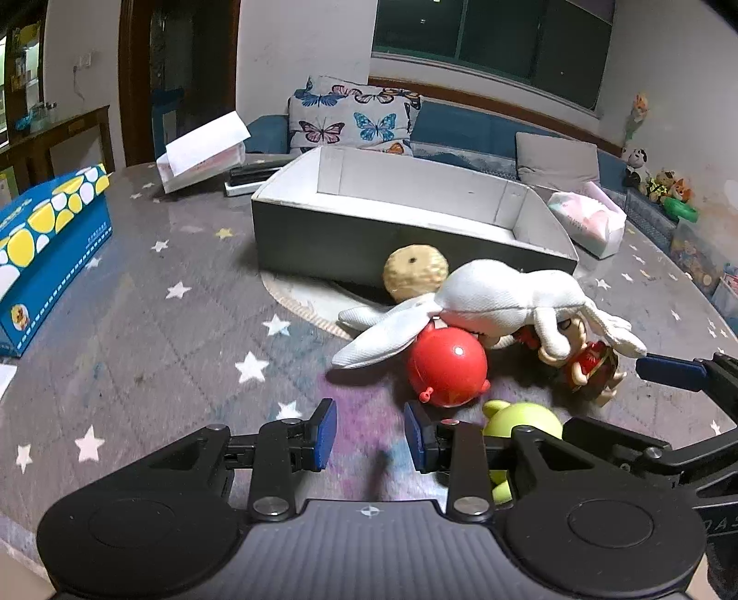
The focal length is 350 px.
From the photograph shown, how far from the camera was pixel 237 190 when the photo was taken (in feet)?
1.41

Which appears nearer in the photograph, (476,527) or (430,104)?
(476,527)

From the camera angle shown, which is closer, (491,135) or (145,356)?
(145,356)

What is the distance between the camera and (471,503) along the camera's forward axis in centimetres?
6.1

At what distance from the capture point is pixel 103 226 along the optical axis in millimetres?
317

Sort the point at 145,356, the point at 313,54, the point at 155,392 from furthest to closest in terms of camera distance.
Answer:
the point at 313,54 > the point at 145,356 > the point at 155,392

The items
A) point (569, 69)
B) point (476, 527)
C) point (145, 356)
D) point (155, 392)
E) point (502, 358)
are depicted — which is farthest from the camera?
point (569, 69)

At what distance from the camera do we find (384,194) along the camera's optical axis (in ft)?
1.44

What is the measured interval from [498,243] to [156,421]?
0.28 m

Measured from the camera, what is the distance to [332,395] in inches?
8.59

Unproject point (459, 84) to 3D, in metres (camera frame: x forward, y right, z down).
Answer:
(1.996, 0.637, -1.752)

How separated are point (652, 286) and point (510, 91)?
244.3 centimetres

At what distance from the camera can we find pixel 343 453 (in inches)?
7.42

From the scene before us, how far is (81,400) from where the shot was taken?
17.7 cm

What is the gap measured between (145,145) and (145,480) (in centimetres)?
280.1

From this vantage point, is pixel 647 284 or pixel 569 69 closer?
pixel 647 284

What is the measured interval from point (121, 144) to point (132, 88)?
1.385 feet

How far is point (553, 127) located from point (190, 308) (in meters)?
2.76

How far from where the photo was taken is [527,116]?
6.480 feet

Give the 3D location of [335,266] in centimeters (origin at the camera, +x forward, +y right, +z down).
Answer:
(29.8, -3.2, -5.1)

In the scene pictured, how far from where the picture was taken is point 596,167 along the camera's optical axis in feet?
5.53

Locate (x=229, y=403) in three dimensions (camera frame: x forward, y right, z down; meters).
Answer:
(0.202, -0.091, 0.050)

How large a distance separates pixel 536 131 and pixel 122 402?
2.39m
